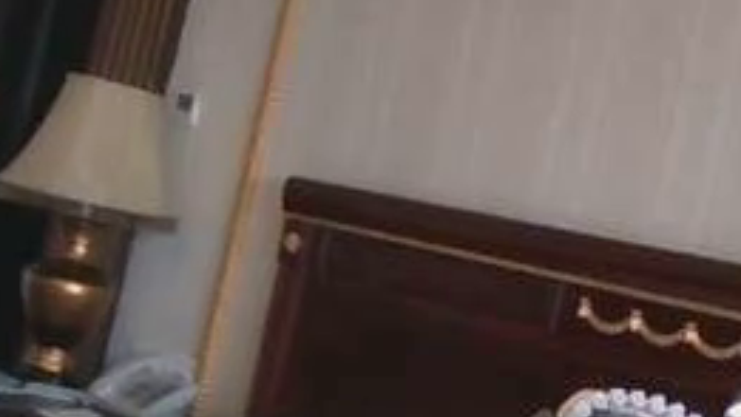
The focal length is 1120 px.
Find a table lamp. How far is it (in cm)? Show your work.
Location: (89, 165)
Edges: (24, 302), (146, 91)
Apparent size = √((146 − 24)² + (302 − 91)²) = 244 px
True size ≈ 57.7 cm
Distance = focal length × true size ÷ apparent size = 1120 × 57.7 ÷ 244 = 264.9 cm
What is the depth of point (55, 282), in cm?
262.4
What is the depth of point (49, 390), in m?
2.51
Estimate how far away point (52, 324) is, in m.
2.64
